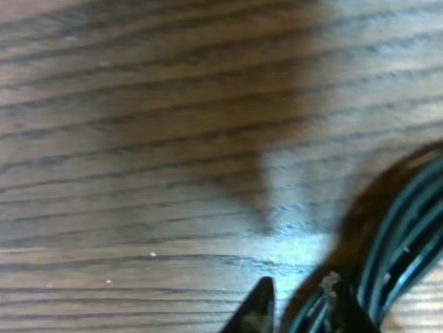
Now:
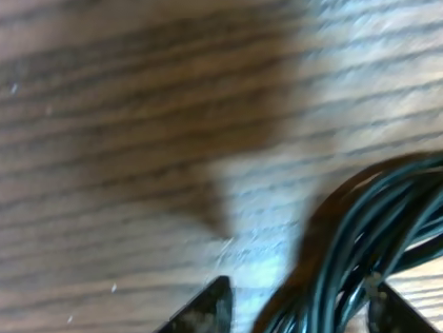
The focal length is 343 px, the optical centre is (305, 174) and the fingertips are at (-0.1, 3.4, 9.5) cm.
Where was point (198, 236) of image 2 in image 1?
[241, 208]
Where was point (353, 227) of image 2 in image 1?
[406, 208]
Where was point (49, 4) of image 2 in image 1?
out of view
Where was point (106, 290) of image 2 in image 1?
[146, 254]
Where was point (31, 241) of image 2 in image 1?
[77, 199]
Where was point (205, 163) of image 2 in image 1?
[259, 130]
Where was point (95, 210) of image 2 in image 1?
[141, 171]
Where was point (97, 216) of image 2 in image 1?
[142, 178]
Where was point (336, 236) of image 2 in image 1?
[385, 215]
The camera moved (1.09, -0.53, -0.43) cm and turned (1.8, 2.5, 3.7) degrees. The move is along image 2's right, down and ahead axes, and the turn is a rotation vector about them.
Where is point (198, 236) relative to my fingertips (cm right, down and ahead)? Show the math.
Same point in image 1: (241, 208)
Lens distortion: small
With the camera's turn undone = (241, 208) rotated by (-1.8, -2.5, -3.7) degrees = (228, 224)
Parallax in x = 228 - 198 = 30 px
Pixels from centre = 228 - 305 = -77 px
Depth = (focal length * move right - pixels from centre * move ahead) / parallax = (343 * 1.09 - (-77) * (-0.43)) / 30 = (373.87 - 33.11) / 30 = 340.76 / 30 = 11.4 cm
Right of the camera = (x - centre x) * depth / focal length = (198 - 305) * 11.4 / 343 = -3.6 cm
Down from the camera = (y - centre y) * depth / focal length = (236 - 174) * 11.4 / 343 = 2.1 cm
Offset = (right, down, depth) - fingertips = (-3.6, 2.1, 11.4) - (-0.1, 3.4, 9.5) = (-3.5, -1.3, 1.9) cm
Between the fingers? no
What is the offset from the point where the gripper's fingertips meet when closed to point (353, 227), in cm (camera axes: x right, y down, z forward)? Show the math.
Same point in image 1: (406, 208)
Lens distortion: small
With the camera's turn undone = (406, 208) rotated by (-1.8, -2.5, -3.7) degrees = (393, 212)
Parallax in x = 393 - 353 = 40 px
Pixels from centre = 393 - 305 = 88 px
Depth = (focal length * move right - pixels from centre * move ahead) / parallax = (343 * 1.09 - 88 * (-0.43)) / 40 = (373.87 - (-37.84)) / 40 = 411.71 / 40 = 10.3 cm
Right of the camera = (x - centre x) * depth / focal length = (353 - 305) * 10.3 / 343 = 1.4 cm
Down from the camera = (y - centre y) * depth / focal length = (227 - 174) * 10.3 / 343 = 1.6 cm
Offset = (right, down, depth) - fingertips = (1.4, 1.6, 10.3) - (-0.1, 3.4, 9.5) = (1.5, -1.8, 0.8) cm
Between the fingers? maybe
